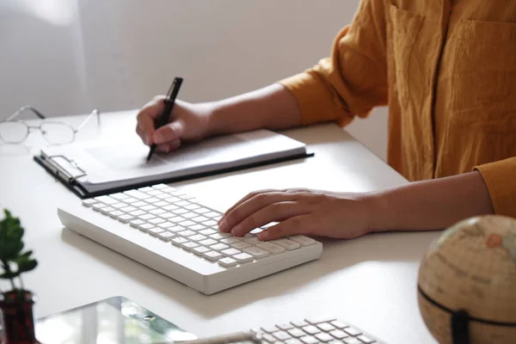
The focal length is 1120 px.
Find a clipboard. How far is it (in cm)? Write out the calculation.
Pixel: (85, 190)
Edge pixels: (52, 175), (312, 154)
Size in pixels = √((312 - 52)² + (175 - 154)²) = 261 px
True size ≈ 29.0 cm
Distance = focal length × true size / size in pixels = 1120 × 29.0 / 261 = 124.4 cm
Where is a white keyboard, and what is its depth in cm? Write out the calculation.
Pixel: (181, 238)
Edge pixels: (58, 210), (318, 256)
Size in pixels = √((318 - 58)² + (256 - 210)²) = 264 px
True size ≈ 23.9 cm
Distance = focal length × true size / size in pixels = 1120 × 23.9 / 264 = 101.4 cm
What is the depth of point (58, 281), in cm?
97.3
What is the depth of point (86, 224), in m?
1.06
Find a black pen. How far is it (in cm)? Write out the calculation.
Pixel: (167, 109)
Edge pixels: (147, 162), (179, 77)
Size in pixels = √((179 - 147)² + (162 - 77)²) = 91 px
True size ≈ 11.0 cm
Distance = focal length × true size / size in pixels = 1120 × 11.0 / 91 = 135.4 cm
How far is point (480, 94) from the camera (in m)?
1.27
